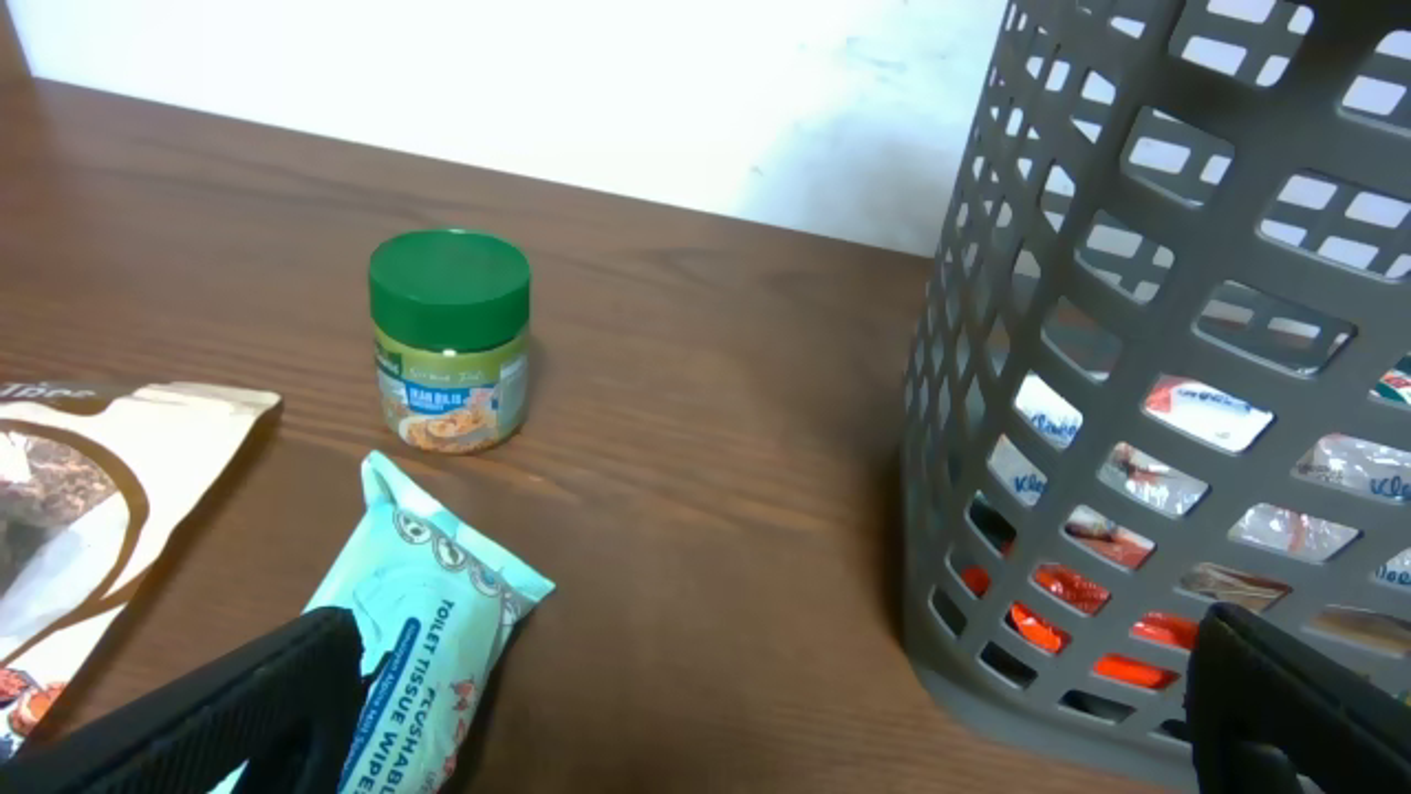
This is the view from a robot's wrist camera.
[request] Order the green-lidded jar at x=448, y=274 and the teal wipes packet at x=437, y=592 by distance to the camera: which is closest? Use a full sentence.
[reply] Checking the green-lidded jar at x=448, y=274 against the teal wipes packet at x=437, y=592, the one with less depth is the teal wipes packet.
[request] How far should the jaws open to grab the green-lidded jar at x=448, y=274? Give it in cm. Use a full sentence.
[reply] To grasp the green-lidded jar at x=448, y=274, the gripper must open about 6.1 centimetres.
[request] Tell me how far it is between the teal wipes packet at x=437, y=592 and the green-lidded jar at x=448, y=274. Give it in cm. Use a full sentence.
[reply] Measured point to point, the teal wipes packet at x=437, y=592 and the green-lidded jar at x=448, y=274 are 13.6 centimetres apart.
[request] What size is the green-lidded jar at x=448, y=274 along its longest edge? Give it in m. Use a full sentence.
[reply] A ruler laid along the green-lidded jar at x=448, y=274 would read about 0.099 metres.
